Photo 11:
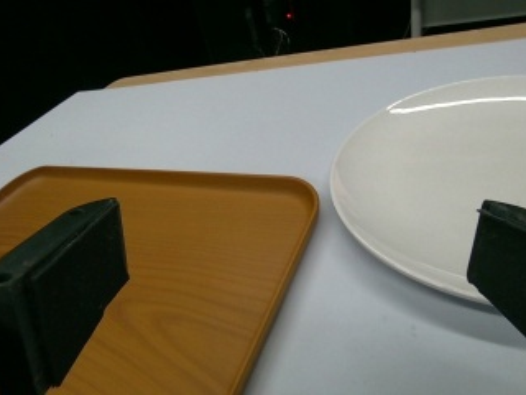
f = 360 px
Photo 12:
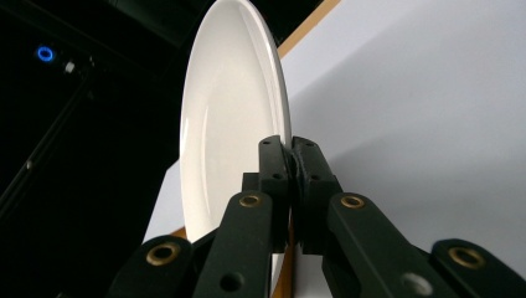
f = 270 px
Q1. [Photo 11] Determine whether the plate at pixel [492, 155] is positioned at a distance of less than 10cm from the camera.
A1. No.

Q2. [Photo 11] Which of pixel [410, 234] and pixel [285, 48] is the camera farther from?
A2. Pixel [285, 48] is further.

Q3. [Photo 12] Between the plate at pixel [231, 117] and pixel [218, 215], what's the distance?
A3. Around 8.1cm.

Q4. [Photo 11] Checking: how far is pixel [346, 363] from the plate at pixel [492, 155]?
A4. Close to 16.8cm.

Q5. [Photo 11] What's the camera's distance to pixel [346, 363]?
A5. 16.5cm.

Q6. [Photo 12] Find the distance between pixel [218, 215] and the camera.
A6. Roughly 22.2cm.

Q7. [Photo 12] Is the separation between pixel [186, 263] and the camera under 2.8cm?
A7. No.

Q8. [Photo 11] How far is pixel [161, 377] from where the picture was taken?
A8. About 18.2cm.

